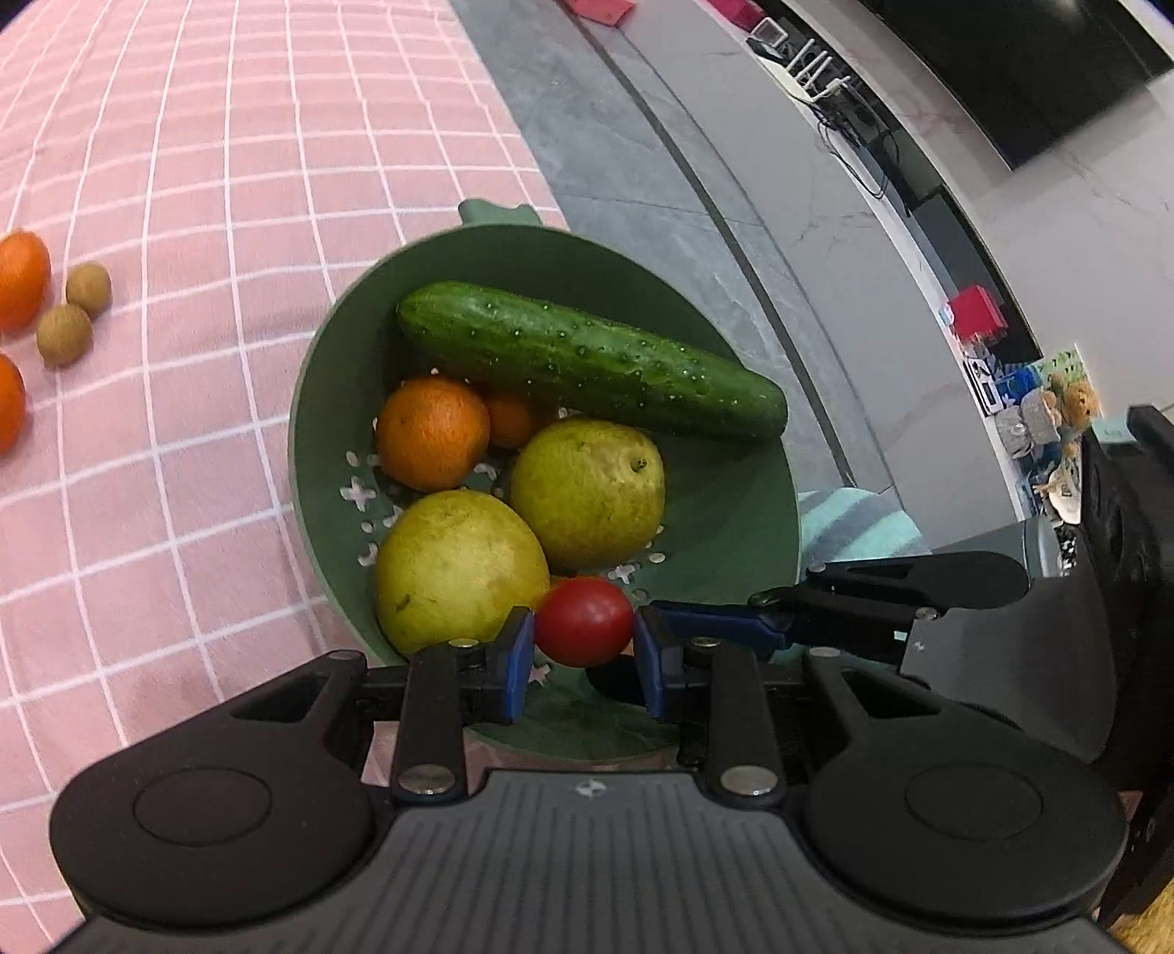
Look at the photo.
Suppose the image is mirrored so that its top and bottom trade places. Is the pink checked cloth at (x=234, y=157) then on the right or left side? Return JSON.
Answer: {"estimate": "left"}
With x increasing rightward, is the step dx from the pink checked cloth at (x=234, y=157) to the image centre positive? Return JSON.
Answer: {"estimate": "yes"}
